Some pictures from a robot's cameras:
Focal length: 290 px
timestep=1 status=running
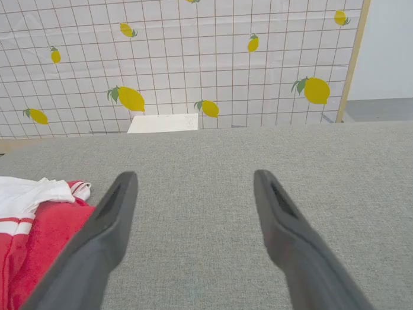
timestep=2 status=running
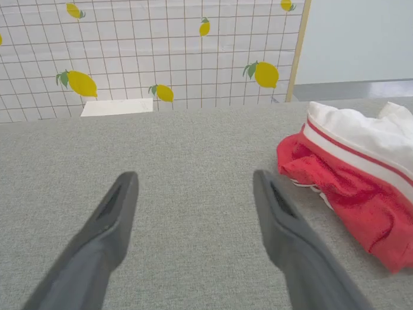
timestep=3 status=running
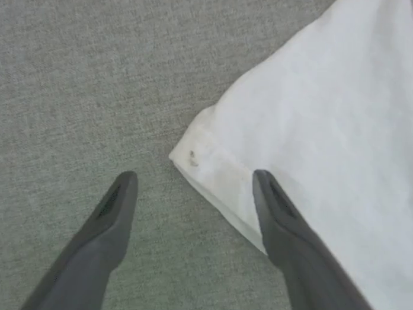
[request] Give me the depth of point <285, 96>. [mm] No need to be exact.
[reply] About 119 millimeters
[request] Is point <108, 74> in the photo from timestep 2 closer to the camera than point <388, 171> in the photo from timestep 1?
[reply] No
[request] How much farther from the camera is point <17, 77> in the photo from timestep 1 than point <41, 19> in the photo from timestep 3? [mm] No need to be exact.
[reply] 759 millimeters
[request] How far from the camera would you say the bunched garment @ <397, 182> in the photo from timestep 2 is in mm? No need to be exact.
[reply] About 228 millimeters
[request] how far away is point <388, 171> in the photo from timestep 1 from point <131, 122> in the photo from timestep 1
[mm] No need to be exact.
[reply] About 811 millimeters
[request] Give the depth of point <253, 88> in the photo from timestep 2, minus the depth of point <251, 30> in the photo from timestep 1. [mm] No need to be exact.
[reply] 169 millimeters
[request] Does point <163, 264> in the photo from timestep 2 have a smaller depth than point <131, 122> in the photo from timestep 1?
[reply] Yes
